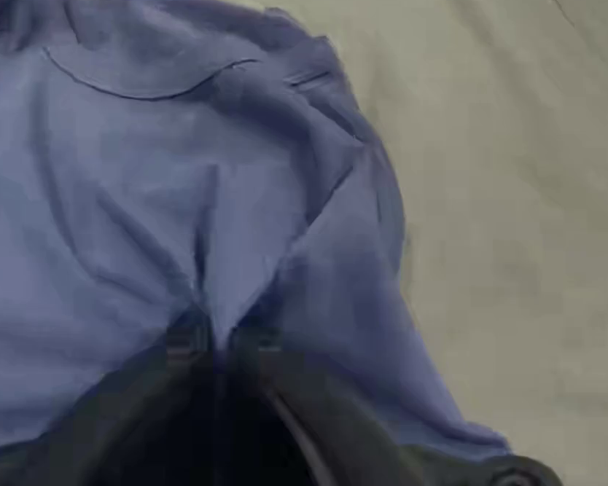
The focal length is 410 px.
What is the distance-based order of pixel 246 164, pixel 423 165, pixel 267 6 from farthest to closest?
pixel 267 6 → pixel 423 165 → pixel 246 164

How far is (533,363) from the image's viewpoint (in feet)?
0.44

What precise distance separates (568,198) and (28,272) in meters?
0.23

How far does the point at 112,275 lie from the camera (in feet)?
0.39

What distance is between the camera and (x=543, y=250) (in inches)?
6.29

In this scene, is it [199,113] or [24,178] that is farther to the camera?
[199,113]

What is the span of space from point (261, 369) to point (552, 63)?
27.9cm

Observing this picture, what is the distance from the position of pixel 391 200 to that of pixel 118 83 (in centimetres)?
12.1

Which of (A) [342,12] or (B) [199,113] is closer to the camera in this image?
(B) [199,113]

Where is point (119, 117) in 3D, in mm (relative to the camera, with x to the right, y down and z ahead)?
(-72, -48, 145)

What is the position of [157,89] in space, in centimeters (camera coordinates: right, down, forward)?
(-5.9, -6.2, 15.3)

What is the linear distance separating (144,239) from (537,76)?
24.7cm

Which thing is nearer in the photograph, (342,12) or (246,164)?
(246,164)

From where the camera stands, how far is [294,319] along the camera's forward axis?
0.364 feet

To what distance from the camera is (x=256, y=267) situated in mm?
122

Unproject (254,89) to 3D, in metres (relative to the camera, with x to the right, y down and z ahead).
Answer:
(-0.018, -0.056, 0.145)

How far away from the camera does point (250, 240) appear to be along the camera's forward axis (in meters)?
0.13

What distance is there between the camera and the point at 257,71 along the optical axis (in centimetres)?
14.8

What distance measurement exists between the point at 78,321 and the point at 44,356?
0.01m

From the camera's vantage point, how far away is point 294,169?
0.14 metres

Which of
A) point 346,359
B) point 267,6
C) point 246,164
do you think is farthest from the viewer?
point 267,6

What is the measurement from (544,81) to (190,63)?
216 mm

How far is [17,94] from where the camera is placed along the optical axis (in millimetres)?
142
